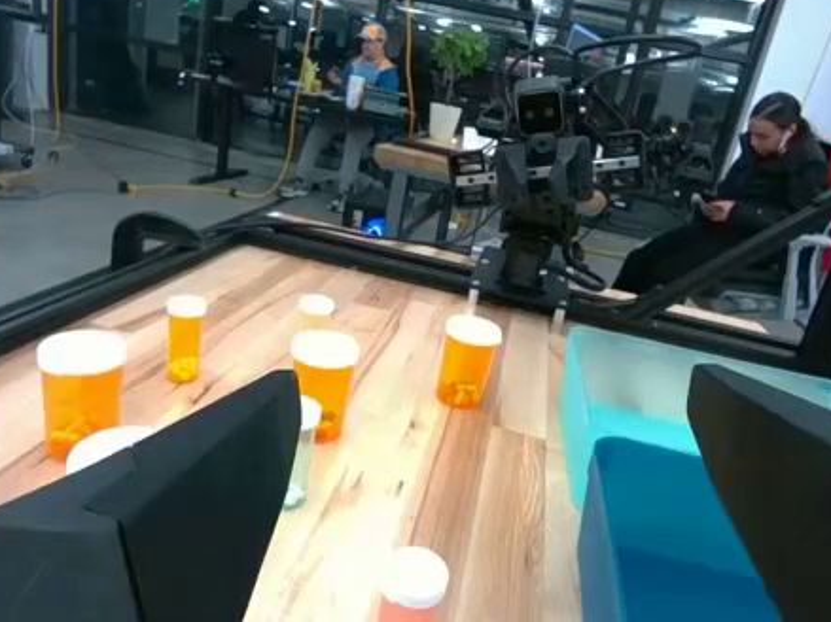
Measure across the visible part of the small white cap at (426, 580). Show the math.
Actual size ≈ 2.4 cm
Edges: (388, 571), (447, 586)
Size in the image = √((447 - 388)² + (586 - 571)²) = 61 px
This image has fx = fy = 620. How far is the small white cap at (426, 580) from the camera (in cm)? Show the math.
Depth = focal length × actual size / size in the image = 620 × 2.4 / 61 = 24.4 cm
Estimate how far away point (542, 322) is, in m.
0.724
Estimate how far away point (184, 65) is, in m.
4.081
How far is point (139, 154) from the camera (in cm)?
448.4
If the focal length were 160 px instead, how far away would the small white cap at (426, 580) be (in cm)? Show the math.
Depth = focal length × actual size / size in the image = 160 × 2.4 / 61 = 6.3 cm
